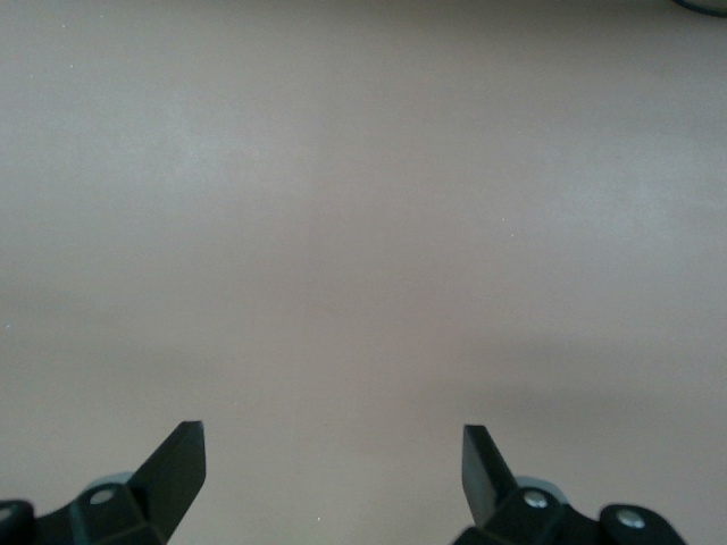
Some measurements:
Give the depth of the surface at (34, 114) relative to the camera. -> 0.568 m.
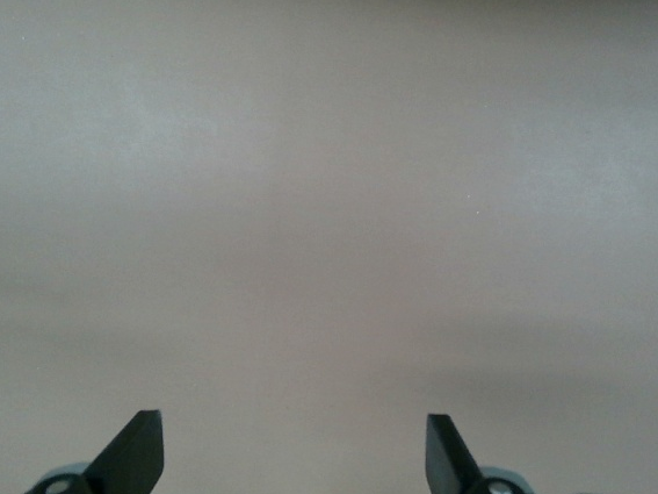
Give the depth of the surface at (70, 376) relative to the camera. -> 0.606 m.
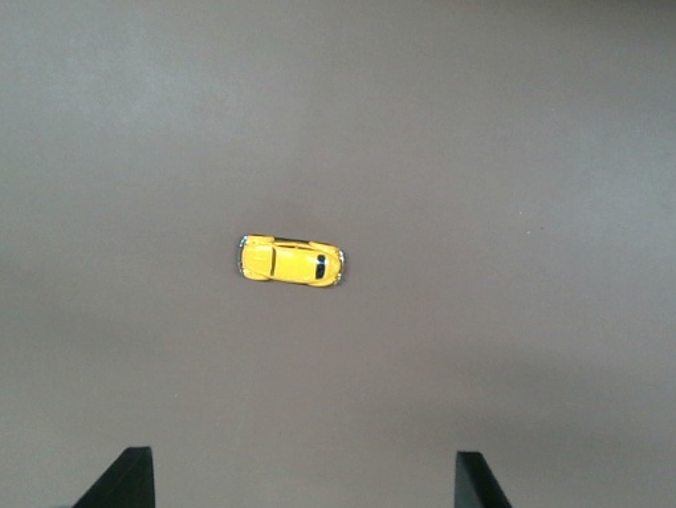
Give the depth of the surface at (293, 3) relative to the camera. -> 0.539 m.
